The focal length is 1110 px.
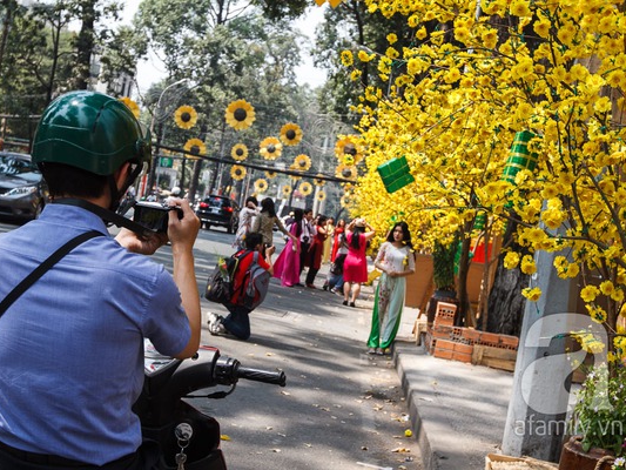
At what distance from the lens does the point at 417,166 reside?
307 inches

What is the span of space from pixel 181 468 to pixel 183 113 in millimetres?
36702

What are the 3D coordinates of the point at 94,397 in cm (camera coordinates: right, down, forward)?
(-48, 36, 247)

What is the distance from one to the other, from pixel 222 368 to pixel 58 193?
2.69 ft

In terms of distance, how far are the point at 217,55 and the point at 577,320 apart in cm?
6389

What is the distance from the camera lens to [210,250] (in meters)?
29.4

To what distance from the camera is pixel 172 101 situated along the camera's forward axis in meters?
57.7

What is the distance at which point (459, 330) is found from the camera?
1308 cm

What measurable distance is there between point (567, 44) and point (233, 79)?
229 ft

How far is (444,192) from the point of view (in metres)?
8.29

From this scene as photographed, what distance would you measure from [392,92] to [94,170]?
1301 cm

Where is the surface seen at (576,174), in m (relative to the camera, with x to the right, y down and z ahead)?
(1.33, -0.31, 5.62)

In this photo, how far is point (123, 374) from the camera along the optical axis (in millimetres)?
2523

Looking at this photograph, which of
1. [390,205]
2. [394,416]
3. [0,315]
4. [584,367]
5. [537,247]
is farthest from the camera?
[390,205]

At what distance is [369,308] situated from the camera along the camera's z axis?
2165 centimetres

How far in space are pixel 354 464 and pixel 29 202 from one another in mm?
17490

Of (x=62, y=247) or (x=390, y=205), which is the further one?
(x=390, y=205)

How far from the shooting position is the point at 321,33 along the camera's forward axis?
4338cm

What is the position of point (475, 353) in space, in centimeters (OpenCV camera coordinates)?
(186, 136, 1279)

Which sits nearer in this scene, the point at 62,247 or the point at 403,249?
the point at 62,247

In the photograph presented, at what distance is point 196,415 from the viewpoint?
324cm

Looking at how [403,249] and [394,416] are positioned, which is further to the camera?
[403,249]

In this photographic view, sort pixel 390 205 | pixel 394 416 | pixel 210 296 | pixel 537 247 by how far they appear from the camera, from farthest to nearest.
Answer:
pixel 390 205, pixel 210 296, pixel 394 416, pixel 537 247
